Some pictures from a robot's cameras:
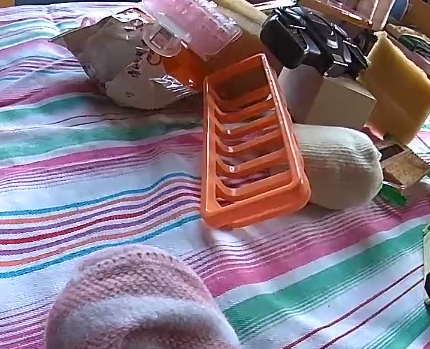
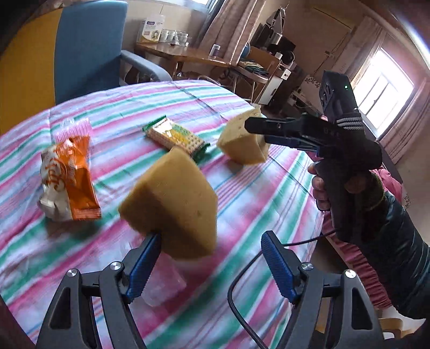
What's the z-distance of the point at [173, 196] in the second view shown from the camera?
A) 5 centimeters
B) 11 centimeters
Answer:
B
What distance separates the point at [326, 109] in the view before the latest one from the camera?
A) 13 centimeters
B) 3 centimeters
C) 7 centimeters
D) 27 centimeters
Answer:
D
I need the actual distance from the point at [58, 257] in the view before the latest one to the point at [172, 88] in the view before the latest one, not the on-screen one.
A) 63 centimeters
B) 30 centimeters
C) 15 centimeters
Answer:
C
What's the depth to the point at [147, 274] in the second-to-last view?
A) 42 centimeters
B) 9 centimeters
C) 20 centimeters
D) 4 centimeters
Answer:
B
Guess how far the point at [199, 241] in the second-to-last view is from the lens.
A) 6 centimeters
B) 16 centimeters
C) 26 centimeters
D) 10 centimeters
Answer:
B
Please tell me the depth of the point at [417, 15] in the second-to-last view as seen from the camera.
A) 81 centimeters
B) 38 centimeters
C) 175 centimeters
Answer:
C
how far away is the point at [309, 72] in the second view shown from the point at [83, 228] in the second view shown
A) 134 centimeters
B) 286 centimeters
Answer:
B
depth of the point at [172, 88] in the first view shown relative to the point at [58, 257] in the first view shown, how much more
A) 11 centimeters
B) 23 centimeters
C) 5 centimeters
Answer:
A
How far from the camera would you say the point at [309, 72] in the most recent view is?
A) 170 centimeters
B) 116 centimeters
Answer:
A
